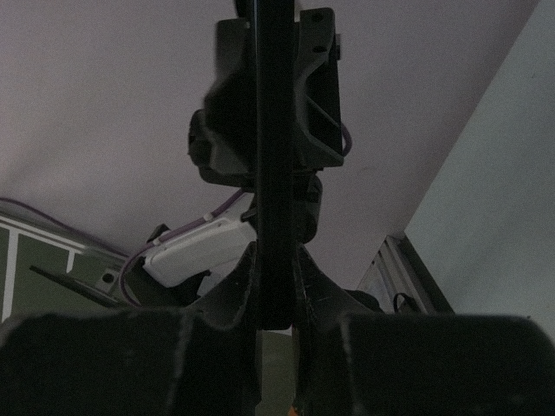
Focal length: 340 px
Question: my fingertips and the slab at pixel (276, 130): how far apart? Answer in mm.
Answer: 59

